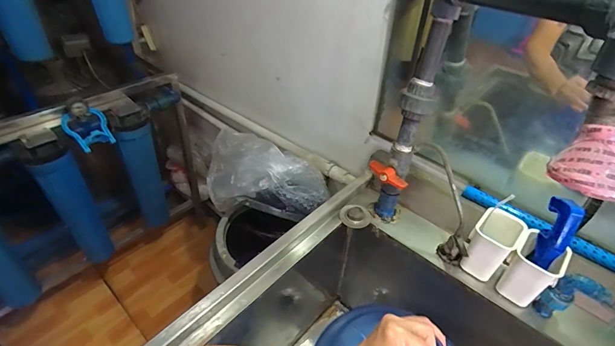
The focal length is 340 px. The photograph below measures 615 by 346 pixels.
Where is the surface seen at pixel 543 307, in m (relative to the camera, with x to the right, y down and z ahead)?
(0.421, 0.240, 0.606)

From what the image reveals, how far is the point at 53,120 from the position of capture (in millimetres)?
1020

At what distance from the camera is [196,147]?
5.427ft

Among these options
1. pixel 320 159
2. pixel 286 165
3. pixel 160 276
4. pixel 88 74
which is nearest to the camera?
pixel 286 165

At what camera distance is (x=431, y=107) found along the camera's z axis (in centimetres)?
63.3

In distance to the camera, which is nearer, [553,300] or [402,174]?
[553,300]

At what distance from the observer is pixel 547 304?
1.932 ft

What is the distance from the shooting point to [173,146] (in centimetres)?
162.8

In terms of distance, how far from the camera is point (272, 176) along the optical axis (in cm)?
91.2

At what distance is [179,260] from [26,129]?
94.6cm

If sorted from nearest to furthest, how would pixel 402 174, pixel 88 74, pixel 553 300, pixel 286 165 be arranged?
pixel 553 300 → pixel 402 174 → pixel 286 165 → pixel 88 74

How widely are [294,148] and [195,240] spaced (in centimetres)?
101.3

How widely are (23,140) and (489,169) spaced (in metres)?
1.231

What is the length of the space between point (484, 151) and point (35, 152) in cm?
116.2

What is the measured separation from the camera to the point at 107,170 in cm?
129.0

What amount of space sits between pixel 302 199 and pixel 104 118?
69.8cm

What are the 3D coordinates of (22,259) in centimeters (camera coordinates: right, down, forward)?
(-110.8, 33.6, 131.7)

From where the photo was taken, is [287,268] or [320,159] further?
[320,159]

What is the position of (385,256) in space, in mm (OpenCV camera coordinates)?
(233, 251, 1019)

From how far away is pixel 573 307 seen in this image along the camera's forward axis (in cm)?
60.5

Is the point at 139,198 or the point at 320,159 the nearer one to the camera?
the point at 320,159

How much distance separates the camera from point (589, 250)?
0.620m

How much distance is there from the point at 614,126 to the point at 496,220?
16.71 inches
